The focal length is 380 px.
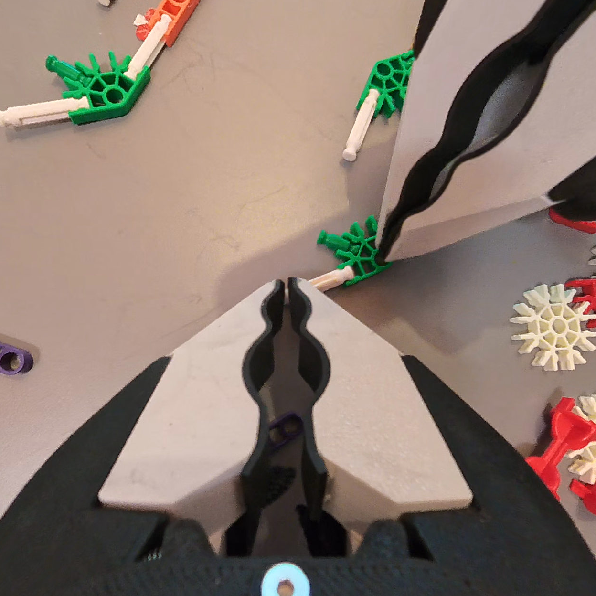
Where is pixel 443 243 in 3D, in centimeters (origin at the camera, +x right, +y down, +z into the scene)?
(5.0, -1.8, 13.3)

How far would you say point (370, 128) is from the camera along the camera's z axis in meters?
0.180

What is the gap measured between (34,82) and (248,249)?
0.359ft

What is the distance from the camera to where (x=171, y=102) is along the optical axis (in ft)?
0.551

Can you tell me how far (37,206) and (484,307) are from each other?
0.622 ft

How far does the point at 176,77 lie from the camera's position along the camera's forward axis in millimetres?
170

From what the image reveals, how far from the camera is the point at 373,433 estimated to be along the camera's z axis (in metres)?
0.074

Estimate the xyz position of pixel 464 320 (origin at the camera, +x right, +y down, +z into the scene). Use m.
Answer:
(0.073, 0.011, 0.169)

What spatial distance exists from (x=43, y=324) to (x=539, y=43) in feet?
0.586

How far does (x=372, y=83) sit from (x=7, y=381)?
0.192 metres

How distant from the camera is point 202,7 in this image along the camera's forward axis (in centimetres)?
17.8

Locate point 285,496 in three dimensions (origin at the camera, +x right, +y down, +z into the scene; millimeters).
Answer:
(-4, 78, 144)

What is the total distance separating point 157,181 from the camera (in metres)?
0.161

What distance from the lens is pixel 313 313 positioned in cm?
11.1

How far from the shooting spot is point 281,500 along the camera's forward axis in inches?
5.65

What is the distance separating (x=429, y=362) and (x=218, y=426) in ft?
0.373

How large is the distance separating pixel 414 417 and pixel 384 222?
3.31 inches

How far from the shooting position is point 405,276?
6.64 inches
